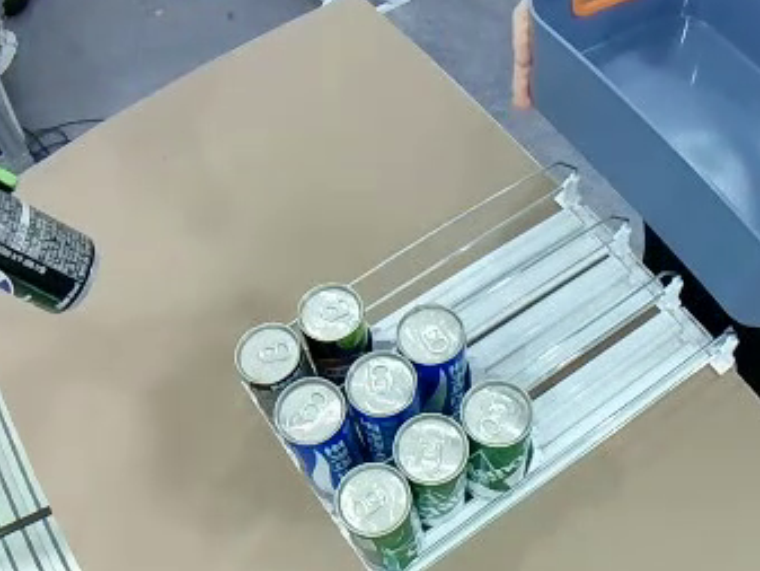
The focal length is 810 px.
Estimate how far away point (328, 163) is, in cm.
82.7
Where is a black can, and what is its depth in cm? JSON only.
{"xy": [30, 256], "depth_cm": 40.0}
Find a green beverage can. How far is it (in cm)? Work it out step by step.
Pixel: (431, 447)
Endpoints: (407, 478), (467, 452)
Span in pixels = sqrt((467 - 407)^2 + (478 - 452)^2) = 65 px
True span ≈ 4.5 cm
Distance from the camera = focal length * true span / span in pixels = 810 * 4.5 / 65 = 56.1 cm
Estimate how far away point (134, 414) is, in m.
0.716
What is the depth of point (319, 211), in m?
0.803
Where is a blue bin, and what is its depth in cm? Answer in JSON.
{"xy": [734, 113], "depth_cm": 58.1}
